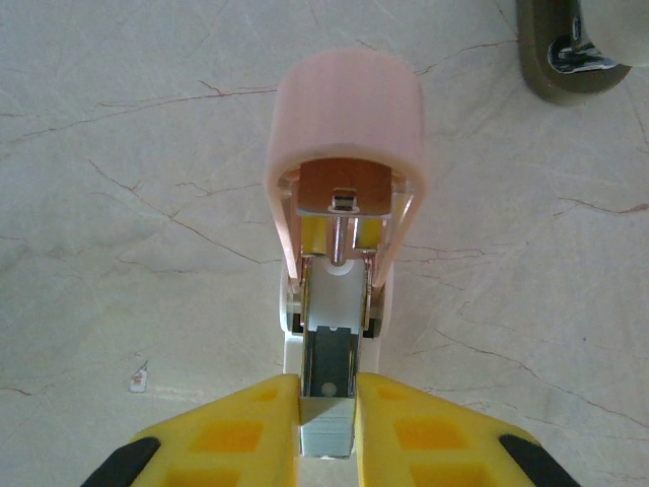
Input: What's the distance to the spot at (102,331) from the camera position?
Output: 0.126 m
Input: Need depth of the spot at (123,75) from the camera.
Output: 0.118 m
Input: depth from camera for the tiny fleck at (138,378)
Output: 0.126 m
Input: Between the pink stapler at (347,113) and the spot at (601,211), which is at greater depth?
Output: the spot at (601,211)
